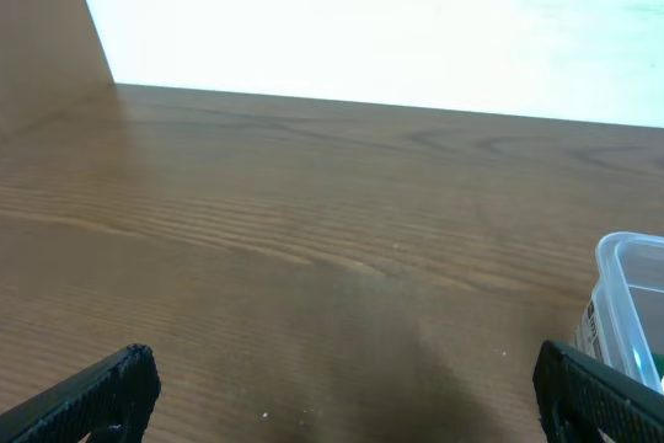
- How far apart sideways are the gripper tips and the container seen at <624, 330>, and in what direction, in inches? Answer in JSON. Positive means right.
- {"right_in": 4.9}
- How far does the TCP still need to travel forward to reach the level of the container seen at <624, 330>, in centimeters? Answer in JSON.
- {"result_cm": 6.2}
